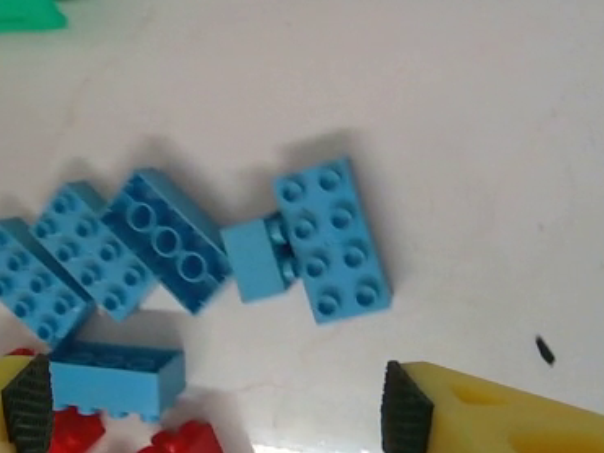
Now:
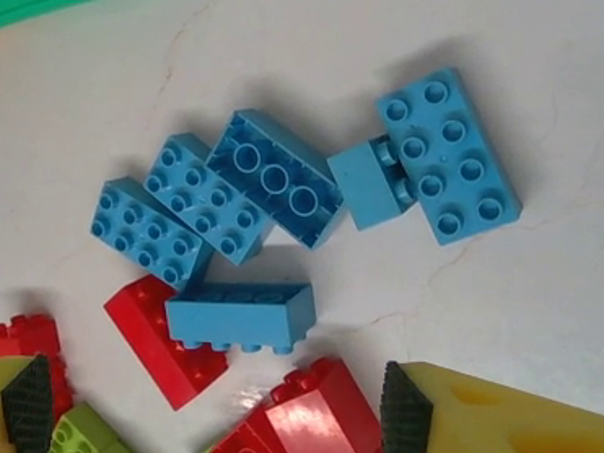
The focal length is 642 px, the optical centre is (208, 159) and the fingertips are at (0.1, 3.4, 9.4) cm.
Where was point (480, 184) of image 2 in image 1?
[360, 271]
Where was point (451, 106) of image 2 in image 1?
[341, 195]
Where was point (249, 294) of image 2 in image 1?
[121, 357]
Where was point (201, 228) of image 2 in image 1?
[85, 281]
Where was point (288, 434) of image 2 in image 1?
out of view
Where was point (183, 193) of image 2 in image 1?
[70, 243]
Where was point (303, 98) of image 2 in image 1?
[203, 165]
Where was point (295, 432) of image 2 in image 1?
out of view
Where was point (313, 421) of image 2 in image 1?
out of view
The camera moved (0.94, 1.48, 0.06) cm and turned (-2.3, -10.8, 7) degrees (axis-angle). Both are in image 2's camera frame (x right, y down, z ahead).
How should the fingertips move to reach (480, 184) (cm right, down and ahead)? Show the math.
Match in image 1: (360, 271)
Lens distortion: small
Without the rotation = (360, 271) rotated by (2.3, 10.8, -7) degrees = (506, 223)
Disparity in y = 223 - 184 = 39 px
Pixels from centre = 223 - 159 = 64 px
Depth = (focal length × move down - pixels from centre × move ahead) / disparity = (642 × 1.48 - 64 × 0.06) / 39 = (950.16 - 3.84) / 39 = 946.32 / 39 = 24.3 cm
Right of the camera = (x - centre x) × depth / focal length = (480 - 208) × 24.3 / 642 = 10.3 cm
Down from the camera = (y - centre y) × depth / focal length = (184 - 159) × 24.3 / 642 = 0.9 cm
From the fingertips = (right, down, depth) - fingertips = (10.3, 0.9, 24.3) - (0.1, 3.4, 9.4) = (10.2, -2.5, 14.9) cm
Is that point where the fingertips would close? no
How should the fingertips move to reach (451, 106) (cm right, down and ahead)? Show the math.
Match in image 1: (341, 195)
Lens distortion: small
Without the rotation = (341, 195) rotated by (2.3, 10.8, -7) degrees = (476, 145)
Disparity in y = 145 - 106 = 39 px
Pixels from centre = 145 - 159 = -14 px
Depth = (focal length × move down - pixels from centre × move ahead) / disparity = (642 × 1.48 - (-14) × 0.06) / 39 = (950.16 - (-0.84)) / 39 = 951 / 39 = 24.4 cm
Right of the camera = (x - centre x) × depth / focal length = (451 - 208) × 24.4 / 642 = 9.2 cm
Down from the camera = (y - centre y) × depth / focal length = (106 - 159) × 24.4 / 642 = -2.0 cm
From the fingertips = (right, down, depth) - fingertips = (9.2, -2.0, 24.4) - (0.1, 3.4, 9.4) = (9.1, -5.4, 15.0) cm
Is that point where the fingertips would close? no
